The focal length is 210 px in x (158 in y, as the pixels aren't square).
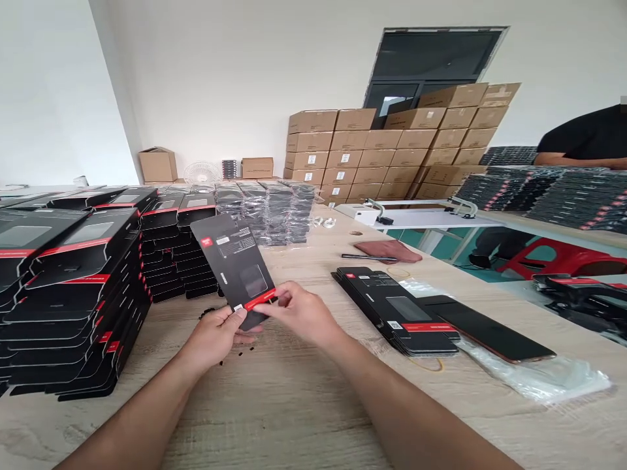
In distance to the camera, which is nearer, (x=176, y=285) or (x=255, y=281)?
(x=255, y=281)

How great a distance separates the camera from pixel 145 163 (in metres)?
1.68

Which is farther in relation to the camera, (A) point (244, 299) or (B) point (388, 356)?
(B) point (388, 356)

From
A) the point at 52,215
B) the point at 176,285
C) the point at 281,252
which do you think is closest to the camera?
the point at 52,215

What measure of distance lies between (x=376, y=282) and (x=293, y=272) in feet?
0.63

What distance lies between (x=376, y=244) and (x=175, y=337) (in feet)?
2.35

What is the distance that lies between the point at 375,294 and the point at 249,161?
2.31 meters

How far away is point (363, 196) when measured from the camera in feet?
9.61

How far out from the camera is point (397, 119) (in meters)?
2.64

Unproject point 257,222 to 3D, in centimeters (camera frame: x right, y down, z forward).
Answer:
(-17.1, -5.2, 66.5)

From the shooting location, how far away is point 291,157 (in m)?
2.29

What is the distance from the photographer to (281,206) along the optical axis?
67.0 centimetres

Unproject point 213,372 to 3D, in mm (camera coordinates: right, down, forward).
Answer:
(-146, 286, 298)

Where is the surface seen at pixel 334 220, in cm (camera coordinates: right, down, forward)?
(8.8, -9.0, 109.6)

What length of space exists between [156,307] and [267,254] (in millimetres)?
393

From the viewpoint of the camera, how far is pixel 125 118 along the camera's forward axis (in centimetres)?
138.7

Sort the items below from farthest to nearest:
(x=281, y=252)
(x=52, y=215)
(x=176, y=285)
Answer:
(x=281, y=252) → (x=176, y=285) → (x=52, y=215)

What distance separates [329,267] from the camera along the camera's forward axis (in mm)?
683

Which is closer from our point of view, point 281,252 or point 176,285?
point 176,285

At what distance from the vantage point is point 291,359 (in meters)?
0.36

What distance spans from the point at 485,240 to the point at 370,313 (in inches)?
97.30

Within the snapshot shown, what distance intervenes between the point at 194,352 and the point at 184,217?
0.997 feet

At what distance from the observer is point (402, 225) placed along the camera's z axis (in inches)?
51.64
